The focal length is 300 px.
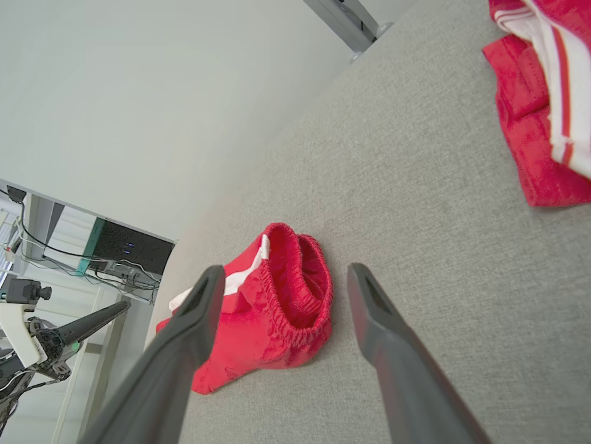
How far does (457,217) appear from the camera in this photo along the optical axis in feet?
0.646

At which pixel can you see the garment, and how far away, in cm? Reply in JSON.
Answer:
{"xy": [271, 308], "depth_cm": 22.5}

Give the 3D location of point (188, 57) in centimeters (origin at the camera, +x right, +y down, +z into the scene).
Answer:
(-23.3, -35.5, 66.7)

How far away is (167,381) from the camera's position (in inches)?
2.47

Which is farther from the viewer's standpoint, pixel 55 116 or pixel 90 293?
pixel 90 293

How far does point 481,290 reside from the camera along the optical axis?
0.563ft

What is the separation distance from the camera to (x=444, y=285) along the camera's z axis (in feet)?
0.617

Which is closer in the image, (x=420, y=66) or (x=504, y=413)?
(x=504, y=413)

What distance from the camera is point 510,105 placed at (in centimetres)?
18.9

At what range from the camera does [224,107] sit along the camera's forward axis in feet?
2.505

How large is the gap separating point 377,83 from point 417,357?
12.40 inches

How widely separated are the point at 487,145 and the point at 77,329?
0.491 m

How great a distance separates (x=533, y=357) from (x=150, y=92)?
32.94 inches

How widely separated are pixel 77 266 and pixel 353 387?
181.7 centimetres

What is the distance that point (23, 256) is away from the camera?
142.9 cm

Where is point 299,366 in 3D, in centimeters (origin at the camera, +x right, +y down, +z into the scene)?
(0.3, 12.7, 25.6)

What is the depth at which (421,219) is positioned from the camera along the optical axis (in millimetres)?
216

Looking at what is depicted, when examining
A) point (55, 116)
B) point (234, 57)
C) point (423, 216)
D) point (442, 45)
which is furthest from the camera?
point (55, 116)
